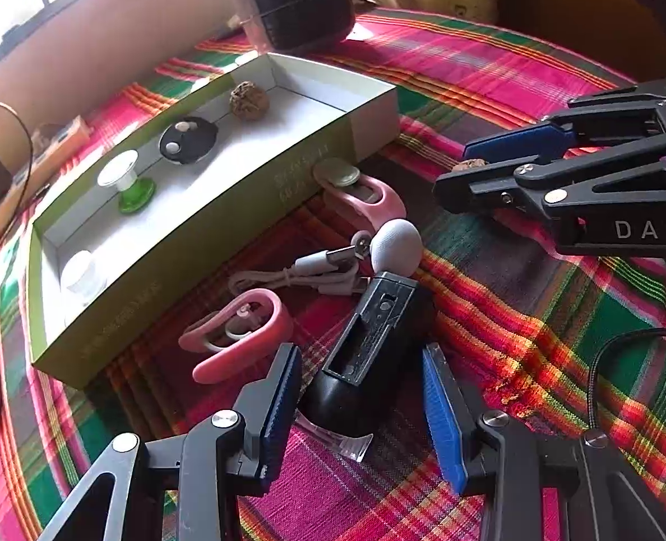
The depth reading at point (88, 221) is 0.222 m.
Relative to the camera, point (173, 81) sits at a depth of 0.370 m.
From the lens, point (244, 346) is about 0.125 m away.
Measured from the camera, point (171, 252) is 0.141 m away.
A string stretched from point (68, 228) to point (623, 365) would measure 0.355 m.
